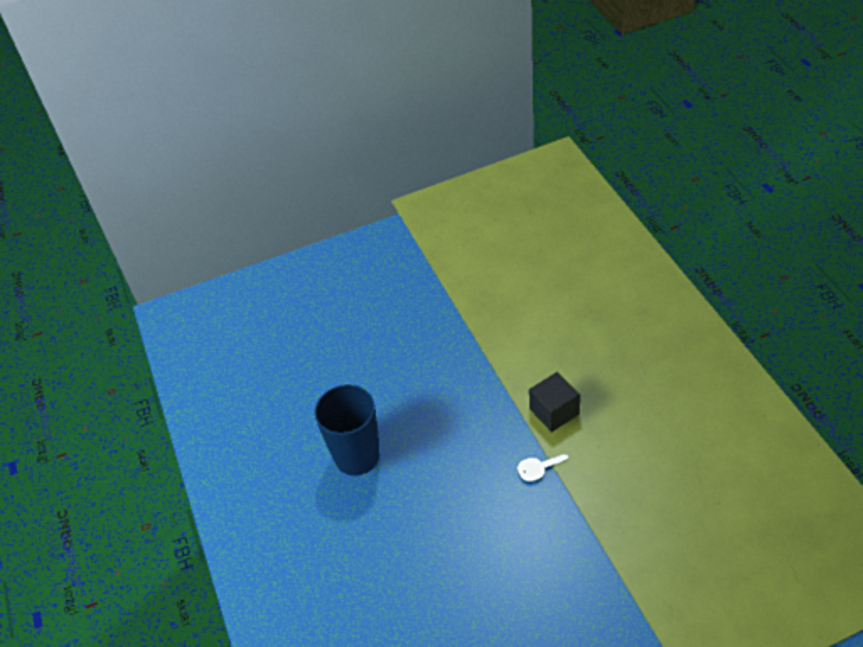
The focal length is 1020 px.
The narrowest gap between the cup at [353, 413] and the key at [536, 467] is 141 mm.
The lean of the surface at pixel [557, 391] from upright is 90 degrees.
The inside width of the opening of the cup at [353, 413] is 55 mm.
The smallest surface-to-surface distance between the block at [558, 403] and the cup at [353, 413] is 157 mm.
